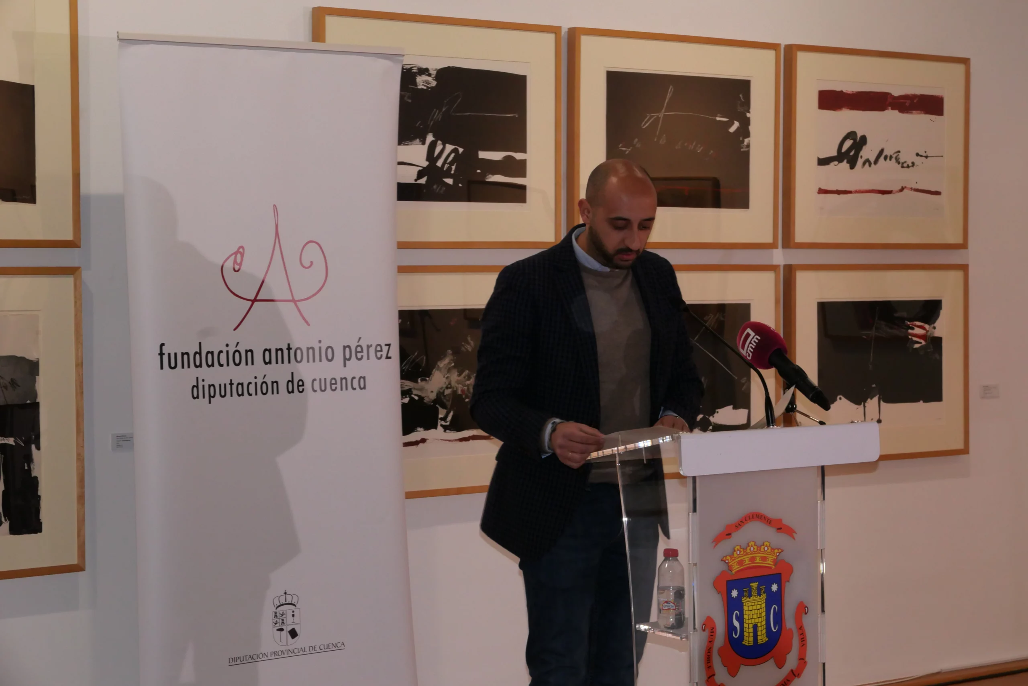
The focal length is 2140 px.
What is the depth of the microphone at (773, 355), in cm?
470.0
